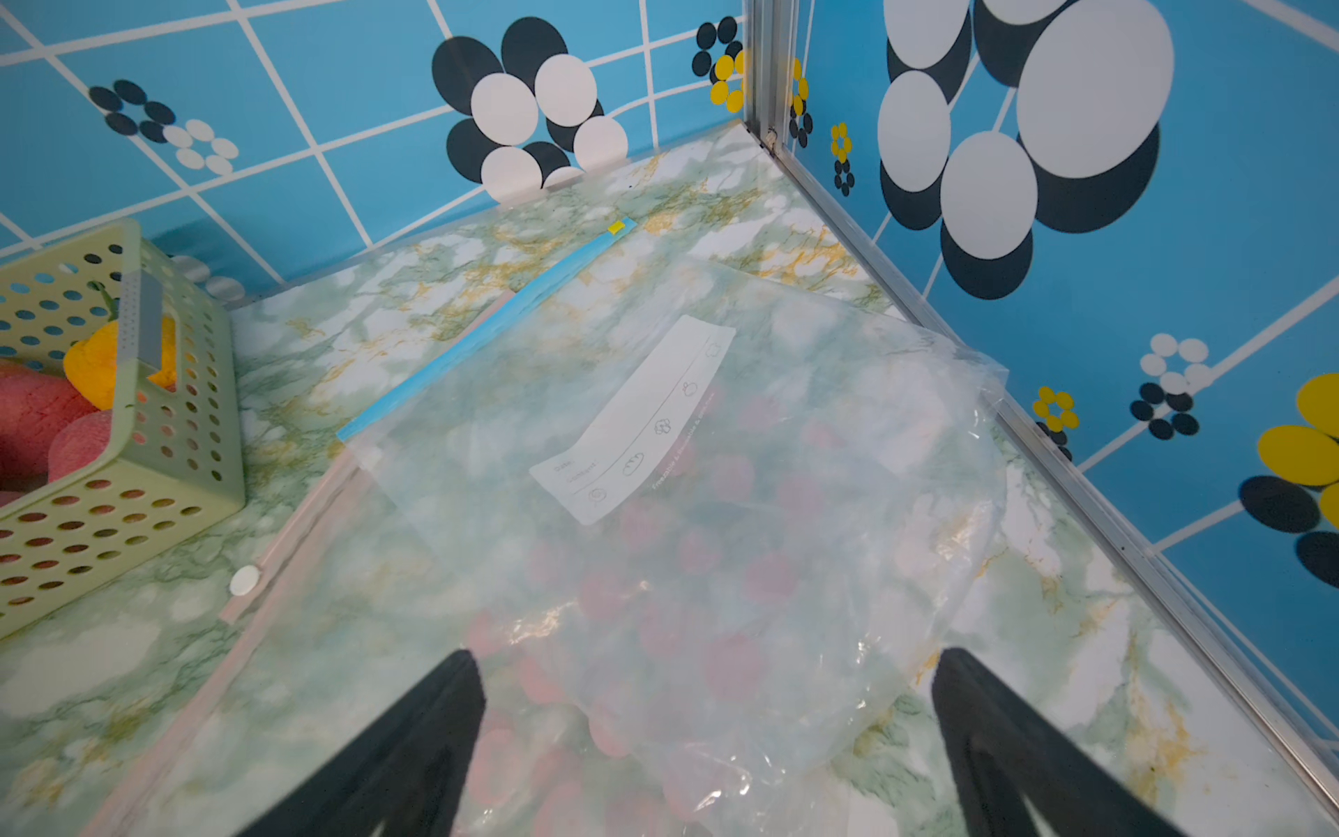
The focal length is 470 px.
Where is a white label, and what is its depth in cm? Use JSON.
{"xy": [602, 469], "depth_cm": 30.3}
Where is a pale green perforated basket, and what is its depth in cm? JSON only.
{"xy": [160, 486], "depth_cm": 26.2}
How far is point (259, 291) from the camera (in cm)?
44.0
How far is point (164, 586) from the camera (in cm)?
28.5
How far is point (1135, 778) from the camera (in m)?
0.211
